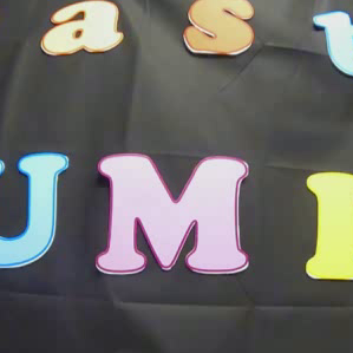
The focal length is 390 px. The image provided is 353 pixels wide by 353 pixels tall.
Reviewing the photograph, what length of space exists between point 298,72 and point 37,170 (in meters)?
0.739

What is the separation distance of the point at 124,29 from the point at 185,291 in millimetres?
823

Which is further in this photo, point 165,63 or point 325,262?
point 165,63

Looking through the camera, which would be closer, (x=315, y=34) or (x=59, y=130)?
(x=59, y=130)

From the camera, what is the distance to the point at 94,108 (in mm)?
962

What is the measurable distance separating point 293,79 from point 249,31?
214 mm

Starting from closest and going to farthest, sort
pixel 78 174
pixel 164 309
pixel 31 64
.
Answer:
pixel 164 309, pixel 78 174, pixel 31 64

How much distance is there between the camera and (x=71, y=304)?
830 millimetres

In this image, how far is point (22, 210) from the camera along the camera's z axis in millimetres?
888

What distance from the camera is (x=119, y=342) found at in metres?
0.806

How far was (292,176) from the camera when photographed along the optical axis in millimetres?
918

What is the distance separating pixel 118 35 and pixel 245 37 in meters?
0.352

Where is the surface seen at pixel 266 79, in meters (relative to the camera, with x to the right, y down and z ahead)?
(0.231, -0.305, 0.992)

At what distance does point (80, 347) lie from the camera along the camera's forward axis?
2.631ft

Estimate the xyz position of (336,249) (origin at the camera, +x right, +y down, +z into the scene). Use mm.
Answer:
(384, 192, 859)

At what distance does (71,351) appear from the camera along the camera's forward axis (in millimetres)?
799

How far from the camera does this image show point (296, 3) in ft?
3.526

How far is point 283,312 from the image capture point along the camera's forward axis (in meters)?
0.823

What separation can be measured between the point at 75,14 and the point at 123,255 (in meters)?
0.822

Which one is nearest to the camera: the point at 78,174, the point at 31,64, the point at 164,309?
the point at 164,309

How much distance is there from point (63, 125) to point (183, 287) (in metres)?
0.544

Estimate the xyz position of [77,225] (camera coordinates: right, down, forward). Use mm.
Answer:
(-233, 123, 881)
